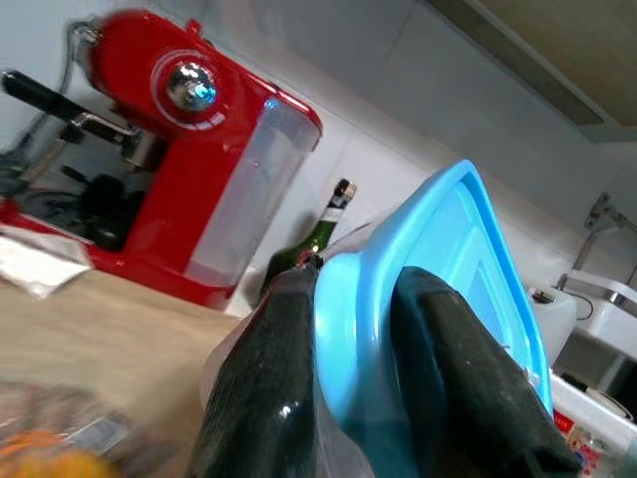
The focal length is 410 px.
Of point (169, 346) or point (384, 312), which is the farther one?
point (169, 346)

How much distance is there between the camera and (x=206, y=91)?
0.399 m

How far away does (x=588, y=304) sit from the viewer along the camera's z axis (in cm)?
80.5

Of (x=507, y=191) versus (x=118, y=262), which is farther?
(x=507, y=191)

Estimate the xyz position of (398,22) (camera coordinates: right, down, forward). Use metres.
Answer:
(0.129, -0.349, 0.651)

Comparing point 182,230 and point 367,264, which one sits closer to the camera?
point 367,264

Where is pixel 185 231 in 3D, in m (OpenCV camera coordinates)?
(-0.138, -0.008, 0.425)

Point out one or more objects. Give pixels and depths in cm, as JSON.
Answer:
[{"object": "red coffee machine", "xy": [189, 189], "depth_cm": 41.7}, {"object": "dark bottle", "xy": [324, 233], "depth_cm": 60.3}]

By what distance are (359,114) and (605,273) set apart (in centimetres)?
71.6

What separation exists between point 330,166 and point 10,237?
0.445 meters

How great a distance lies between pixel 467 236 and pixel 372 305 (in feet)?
0.367

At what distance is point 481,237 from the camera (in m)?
0.190

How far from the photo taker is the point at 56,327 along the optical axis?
30.3cm

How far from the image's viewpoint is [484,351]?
0.063m

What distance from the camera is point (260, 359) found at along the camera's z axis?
0.207 feet

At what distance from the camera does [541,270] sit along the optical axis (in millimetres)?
884

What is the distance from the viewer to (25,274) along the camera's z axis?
332 millimetres

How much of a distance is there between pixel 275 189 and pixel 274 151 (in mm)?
46
